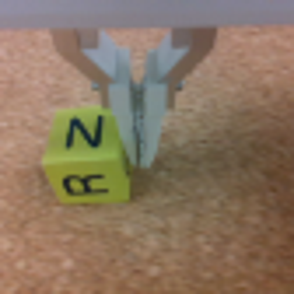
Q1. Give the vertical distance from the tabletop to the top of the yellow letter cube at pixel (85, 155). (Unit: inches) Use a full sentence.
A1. The top of the yellow letter cube at pixel (85, 155) is 0.9 in above the tabletop.

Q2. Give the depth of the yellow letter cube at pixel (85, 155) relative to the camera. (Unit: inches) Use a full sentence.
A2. The range from the camera to the yellow letter cube at pixel (85, 155) is 7.2 in.

